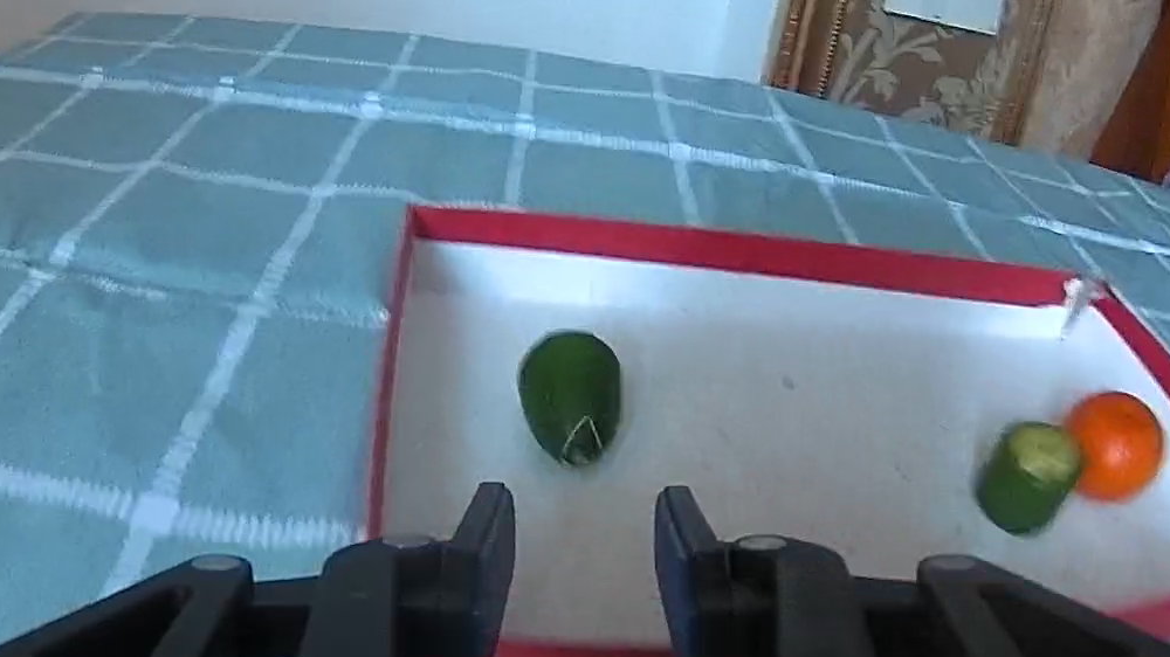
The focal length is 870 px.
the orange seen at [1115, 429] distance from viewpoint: 267 mm
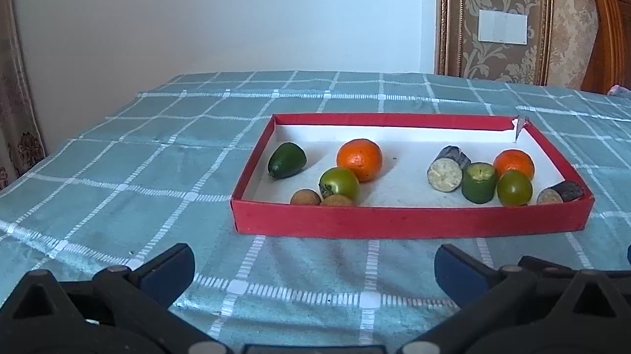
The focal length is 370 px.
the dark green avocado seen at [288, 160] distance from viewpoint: 350 mm
